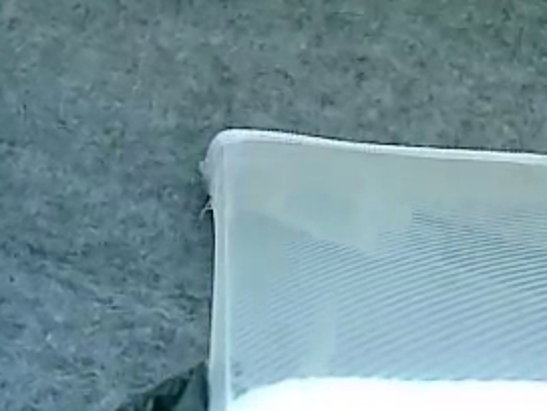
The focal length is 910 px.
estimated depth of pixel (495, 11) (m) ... 0.322
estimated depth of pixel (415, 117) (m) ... 0.303
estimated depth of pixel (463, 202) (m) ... 0.272
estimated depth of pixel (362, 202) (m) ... 0.267
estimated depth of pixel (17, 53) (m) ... 0.305
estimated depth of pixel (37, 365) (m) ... 0.265
